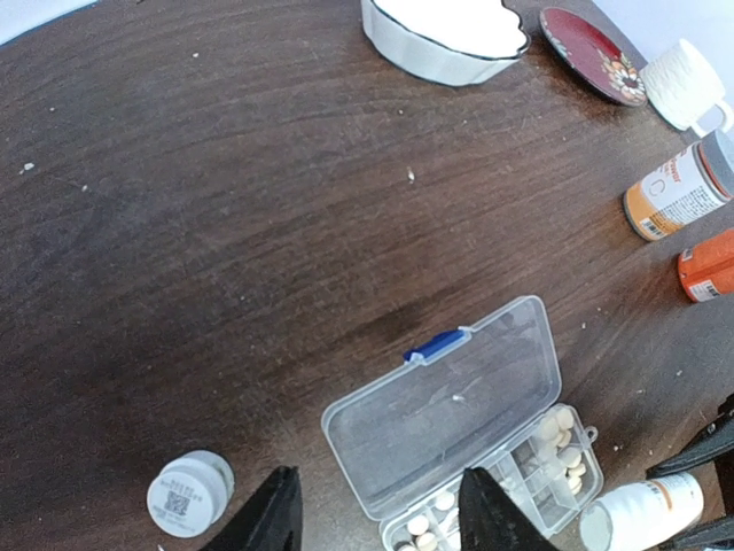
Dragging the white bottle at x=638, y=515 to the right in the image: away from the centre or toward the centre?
away from the centre
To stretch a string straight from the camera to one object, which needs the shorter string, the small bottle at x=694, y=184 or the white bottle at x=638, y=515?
the white bottle
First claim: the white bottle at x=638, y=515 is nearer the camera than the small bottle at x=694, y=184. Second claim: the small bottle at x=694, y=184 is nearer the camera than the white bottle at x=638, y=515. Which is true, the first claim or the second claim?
the first claim
